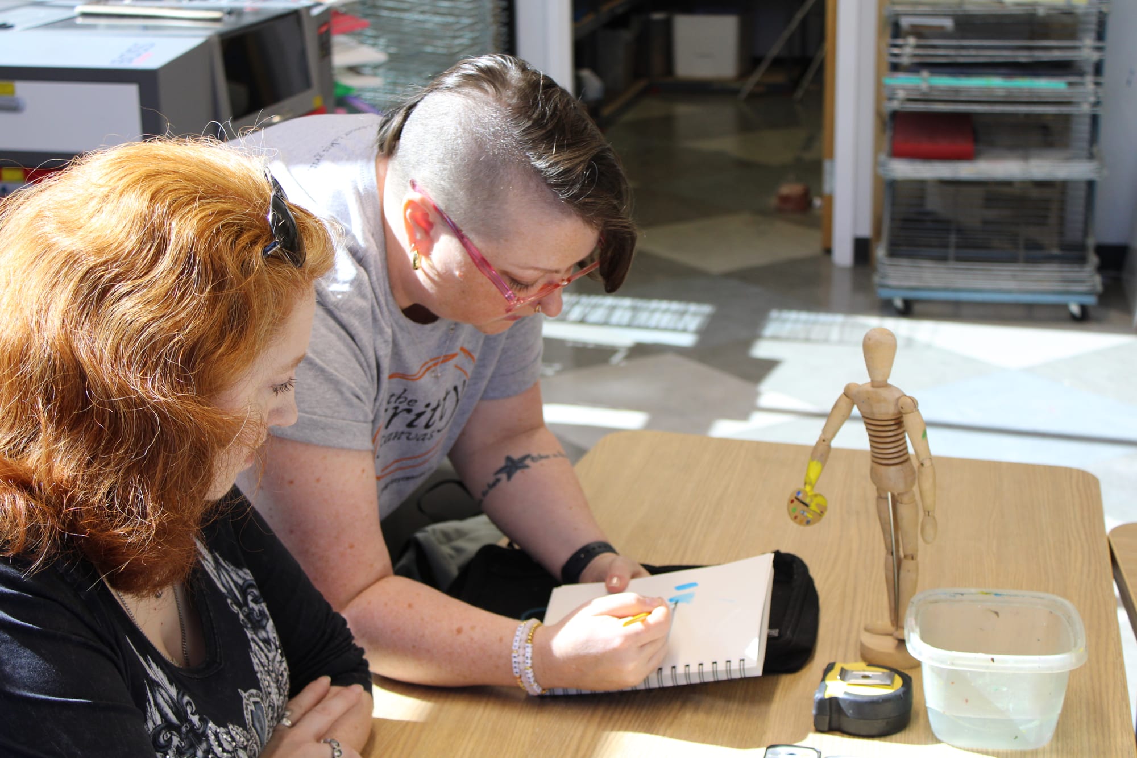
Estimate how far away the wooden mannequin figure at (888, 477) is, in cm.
108.5
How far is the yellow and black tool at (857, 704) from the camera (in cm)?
101.6
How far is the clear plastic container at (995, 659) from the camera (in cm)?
98.7
